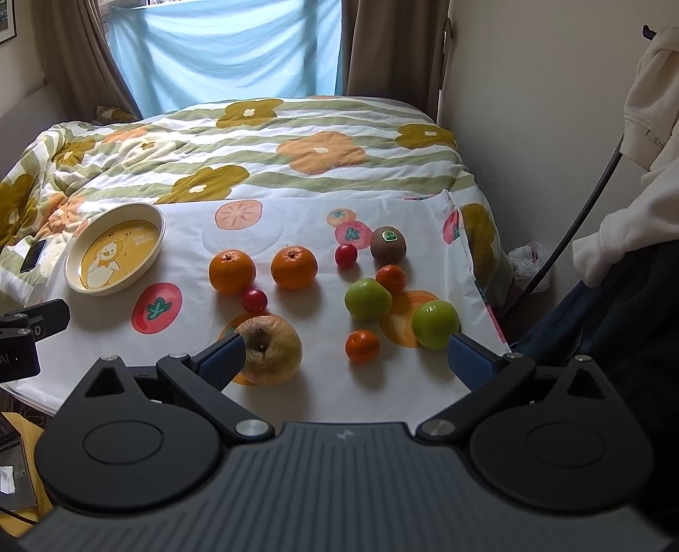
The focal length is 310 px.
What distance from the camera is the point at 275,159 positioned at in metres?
0.953

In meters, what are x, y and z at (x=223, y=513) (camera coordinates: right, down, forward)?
(-0.018, 0.038, 0.034)

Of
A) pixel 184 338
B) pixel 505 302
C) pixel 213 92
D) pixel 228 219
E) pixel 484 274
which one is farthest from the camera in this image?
pixel 213 92

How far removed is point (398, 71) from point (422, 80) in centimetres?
13.2

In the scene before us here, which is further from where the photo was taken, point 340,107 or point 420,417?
point 340,107

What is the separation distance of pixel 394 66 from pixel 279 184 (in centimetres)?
100.2

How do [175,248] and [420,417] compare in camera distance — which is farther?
[175,248]

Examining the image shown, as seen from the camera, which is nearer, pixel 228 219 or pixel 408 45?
pixel 228 219

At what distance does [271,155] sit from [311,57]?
87.2cm

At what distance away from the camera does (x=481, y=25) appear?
2.951 ft

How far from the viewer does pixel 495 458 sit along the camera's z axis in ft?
0.145

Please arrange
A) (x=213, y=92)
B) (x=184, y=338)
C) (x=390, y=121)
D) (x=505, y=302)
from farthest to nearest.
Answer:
(x=213, y=92)
(x=390, y=121)
(x=505, y=302)
(x=184, y=338)

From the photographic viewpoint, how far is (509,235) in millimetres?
1008

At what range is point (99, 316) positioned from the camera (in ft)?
1.147

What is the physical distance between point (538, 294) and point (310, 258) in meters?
0.810

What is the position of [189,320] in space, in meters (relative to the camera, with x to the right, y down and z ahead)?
(-0.195, 0.076, 0.364)

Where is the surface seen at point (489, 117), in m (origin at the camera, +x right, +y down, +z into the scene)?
(0.561, -0.550, 1.029)

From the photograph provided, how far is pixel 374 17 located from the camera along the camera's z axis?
1133mm

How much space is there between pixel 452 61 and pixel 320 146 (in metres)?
0.833

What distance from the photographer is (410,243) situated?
47.1 cm

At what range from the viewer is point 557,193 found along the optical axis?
2.416 ft

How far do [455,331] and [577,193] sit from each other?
2.108 ft

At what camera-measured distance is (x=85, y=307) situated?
356 millimetres
